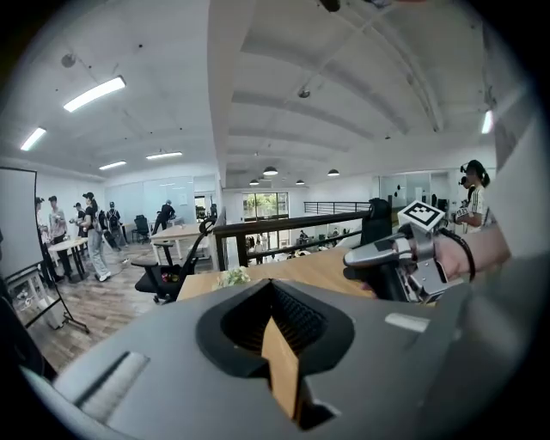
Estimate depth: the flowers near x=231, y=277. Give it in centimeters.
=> 55.3 cm, roughly.
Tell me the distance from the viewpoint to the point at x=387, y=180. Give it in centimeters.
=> I'd estimate 539.2 cm.
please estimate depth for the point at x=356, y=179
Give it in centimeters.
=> About 593.0 cm.
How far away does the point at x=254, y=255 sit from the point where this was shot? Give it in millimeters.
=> 927 mm, roughly.
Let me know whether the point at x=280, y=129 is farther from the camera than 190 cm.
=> Yes.
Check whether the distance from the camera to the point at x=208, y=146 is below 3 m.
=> No.
